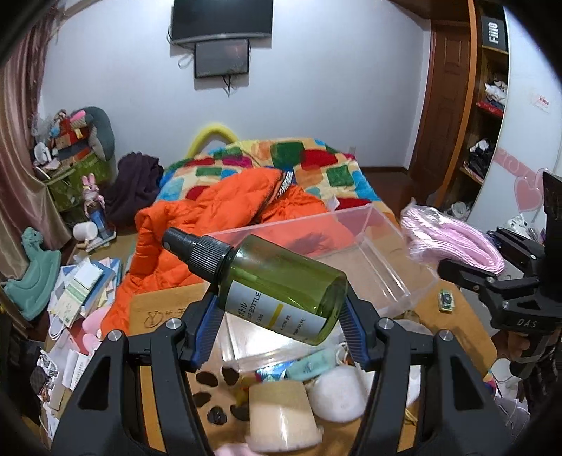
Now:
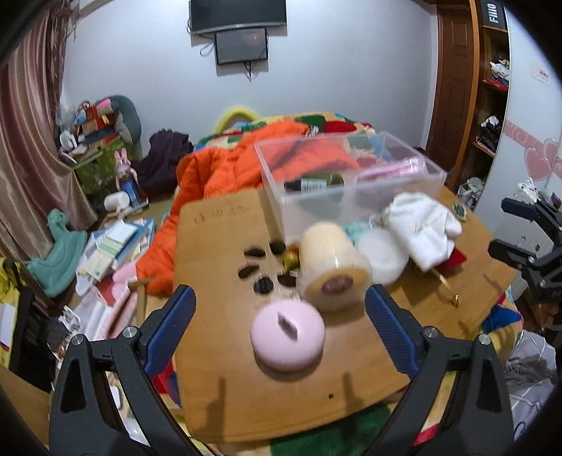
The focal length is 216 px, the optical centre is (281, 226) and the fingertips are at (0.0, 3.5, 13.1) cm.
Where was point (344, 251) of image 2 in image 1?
[292, 431]
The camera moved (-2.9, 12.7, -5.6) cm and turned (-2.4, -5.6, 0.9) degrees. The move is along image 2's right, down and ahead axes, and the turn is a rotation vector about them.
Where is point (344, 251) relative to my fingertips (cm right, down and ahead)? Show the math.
In image 1: (292, 431)
Lens distortion: too large to triangulate
Depth by eye ≈ 16.6 cm
Right of the camera ≈ 5.0 cm
Down from the camera ≈ 2.0 cm
From the fingertips = (right, down, depth) - fingertips = (5.0, 2.0, 16.6) - (0.0, 3.5, 13.1) = (5.0, -1.5, 3.5) cm
Between the fingers? no
